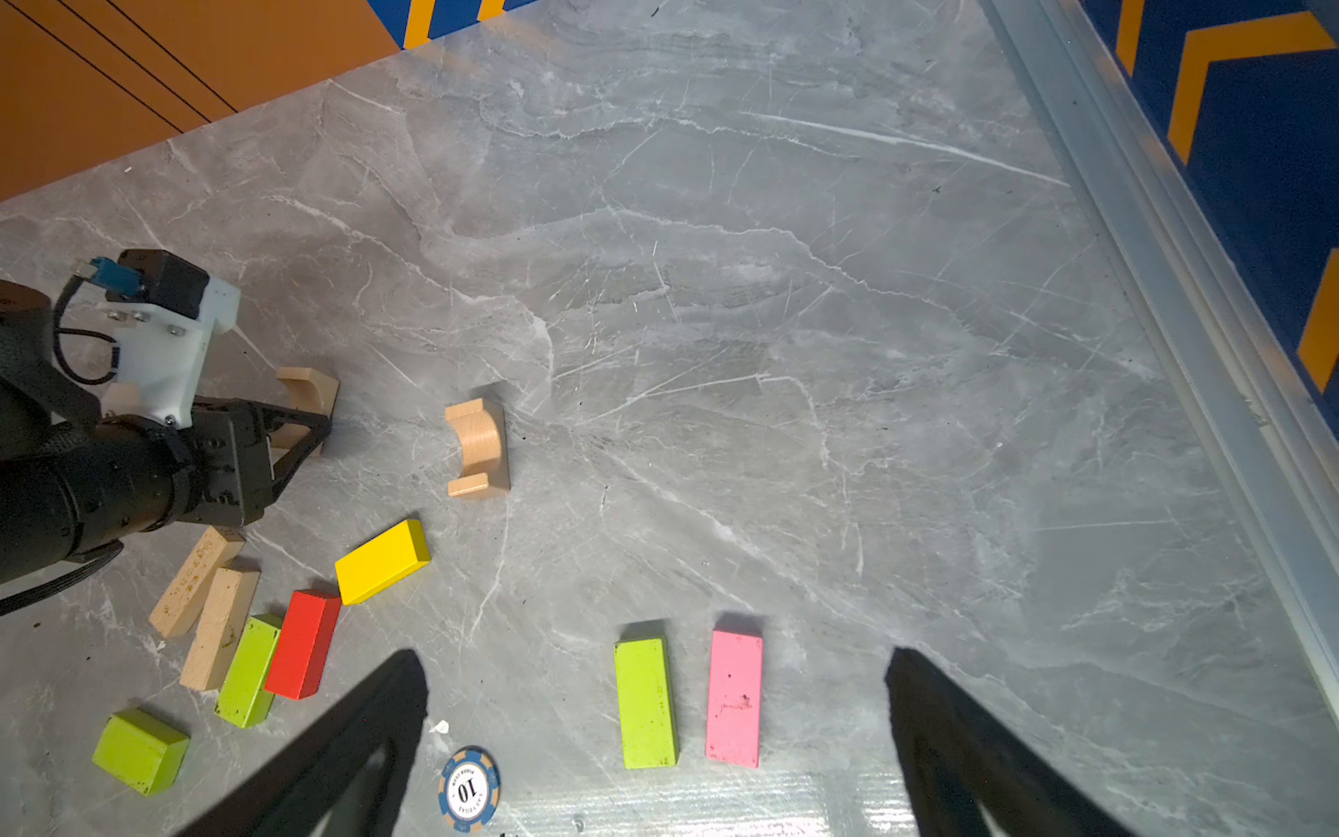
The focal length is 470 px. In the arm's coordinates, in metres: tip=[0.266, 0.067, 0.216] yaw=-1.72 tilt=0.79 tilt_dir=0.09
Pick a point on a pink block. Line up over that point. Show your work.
Pink block: at (736, 652)
Going straight down, the gripper lands at: (726, 596)
Offset right in the picture ≈ 0.006 m
Offset up in the picture ≈ -0.027 m
Picture right, in the arm's axes = (cos(yaw), sin(yaw)) = (cos(-1.72), sin(-1.72)) = (-0.149, -0.989)
Picture up, in the arm's axes = (-sin(yaw), cos(yaw)) = (0.989, -0.149)
Move = offset right × picture right + offset up × picture up = 0.006 × (-0.149, -0.989) + (-0.027) × (0.989, -0.149) = (-0.028, -0.002) m
Target = tip + move = (0.266, 0.067) + (-0.028, -0.002) = (0.238, 0.065) m
Length of the move = √((-0.028)² + (-0.002)²) = 0.028 m
Lined up already (within 0.02 m)? 0.028 ≥ 0.02, so no
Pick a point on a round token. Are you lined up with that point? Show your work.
Round token: at (471, 786)
Going straight down, the gripper lands at: (726, 596)
Offset right in the picture ≈ -0.156 m
Offset up in the picture ≈ -0.103 m
Picture right, in the arm's axes = (cos(yaw), sin(yaw)) = (cos(-1.72), sin(-1.72)) = (-0.149, -0.989)
Picture up, in the arm's axes = (-sin(yaw), cos(yaw)) = (0.989, -0.149)
Move = offset right × picture right + offset up × picture up = -0.156 × (-0.149, -0.989) + (-0.103) × (0.989, -0.149) = (-0.079, 0.170) m
Target = tip + move = (0.266, 0.067) + (-0.079, 0.170) = (0.187, 0.237) m
Length of the move = √((-0.079)² + 0.170²) = 0.187 m
Lined up (within 0.02 m)? 0.187 ≥ 0.02, so no
